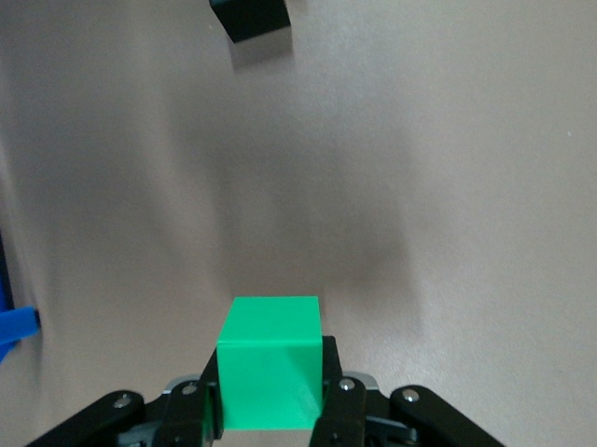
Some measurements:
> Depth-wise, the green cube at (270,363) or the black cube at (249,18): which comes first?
That's the green cube.
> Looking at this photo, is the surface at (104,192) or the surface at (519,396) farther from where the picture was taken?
The surface at (104,192) is farther.
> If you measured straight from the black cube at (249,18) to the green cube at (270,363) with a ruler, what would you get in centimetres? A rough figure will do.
It's about 17 cm.
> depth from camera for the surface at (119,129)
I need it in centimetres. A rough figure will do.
About 21 cm from the camera.
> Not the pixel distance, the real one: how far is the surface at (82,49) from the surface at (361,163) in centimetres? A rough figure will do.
It comes to 19 cm.
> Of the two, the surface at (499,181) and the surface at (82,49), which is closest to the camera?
The nearer one is the surface at (499,181).
